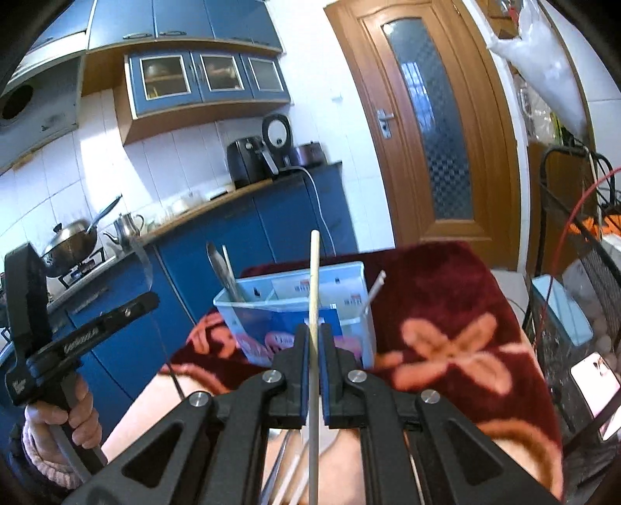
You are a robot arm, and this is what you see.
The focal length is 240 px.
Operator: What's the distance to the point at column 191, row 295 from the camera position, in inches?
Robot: That's 30.3in.
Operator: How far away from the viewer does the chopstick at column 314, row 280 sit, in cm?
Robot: I'd say 13.8cm.
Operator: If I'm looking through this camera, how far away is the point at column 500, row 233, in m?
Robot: That's 1.069m.
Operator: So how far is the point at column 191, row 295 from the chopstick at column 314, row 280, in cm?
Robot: Estimated: 76.7cm.
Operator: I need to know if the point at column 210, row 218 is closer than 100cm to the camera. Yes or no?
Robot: Yes
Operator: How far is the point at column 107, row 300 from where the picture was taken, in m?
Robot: The camera is 0.523m from the point at column 107, row 300.
